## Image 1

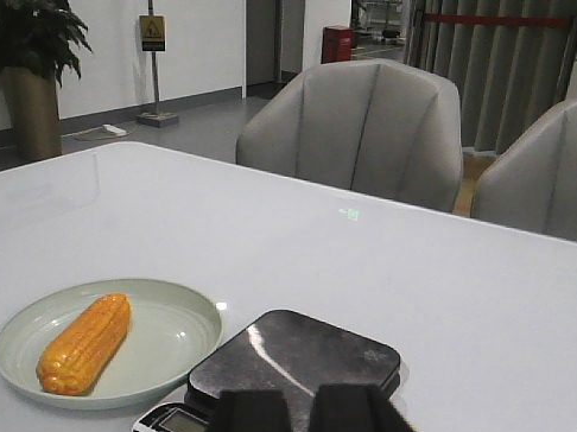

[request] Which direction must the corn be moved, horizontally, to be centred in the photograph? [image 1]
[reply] right
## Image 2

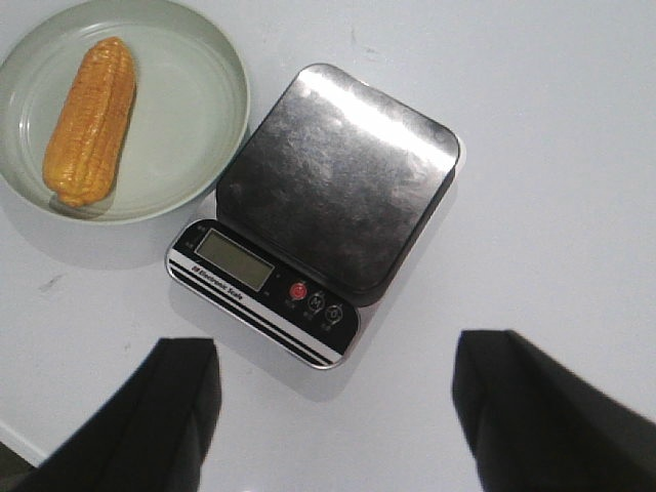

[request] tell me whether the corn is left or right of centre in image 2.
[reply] left
